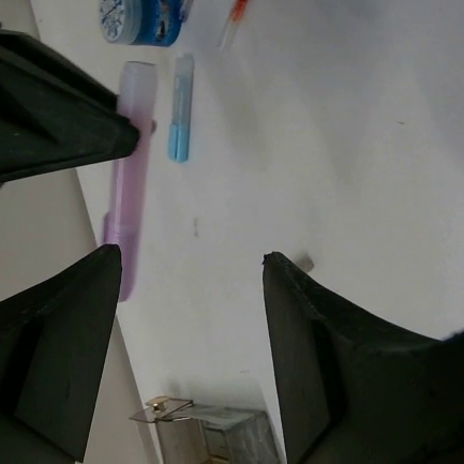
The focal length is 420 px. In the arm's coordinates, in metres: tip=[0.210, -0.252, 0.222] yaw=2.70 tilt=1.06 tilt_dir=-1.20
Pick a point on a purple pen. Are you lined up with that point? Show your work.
Purple pen: at (134, 104)
Spot straight below the gripper: (452, 190)
Gap right in the picture ≈ -0.052 m
Gap up in the picture ≈ 0.053 m
Picture right, in the arm's axes = (cos(yaw), sin(yaw)) = (cos(2.70), sin(2.70)) = (-0.904, 0.427)
Picture up, in the arm's axes = (-sin(yaw), cos(yaw)) = (-0.427, -0.904)
Move = gap right * picture right + gap up * picture up = -0.052 * (-0.904, 0.427) + 0.053 * (-0.427, -0.904) = (0.024, -0.070) m
Target = tip + move = (0.210, -0.252) + (0.024, -0.070) = (0.234, -0.322) m
Distance to move = sqrt(0.024^2 + (-0.070)^2) = 0.074 m
Lined up (within 0.02 m)? 0.074 >= 0.02, so no
